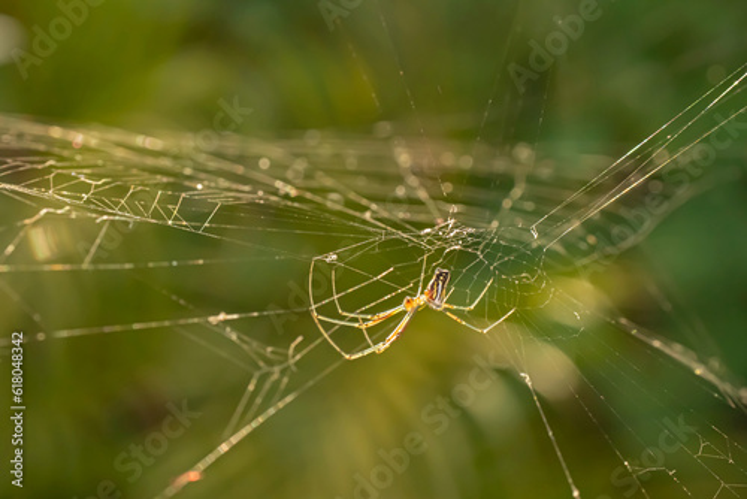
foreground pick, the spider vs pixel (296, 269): spider
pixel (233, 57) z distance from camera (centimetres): 19.1
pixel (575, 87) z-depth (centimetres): 19.7
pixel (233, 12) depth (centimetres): 19.6
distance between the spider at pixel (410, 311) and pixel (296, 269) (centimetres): 2.9
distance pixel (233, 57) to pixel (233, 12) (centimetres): 1.0
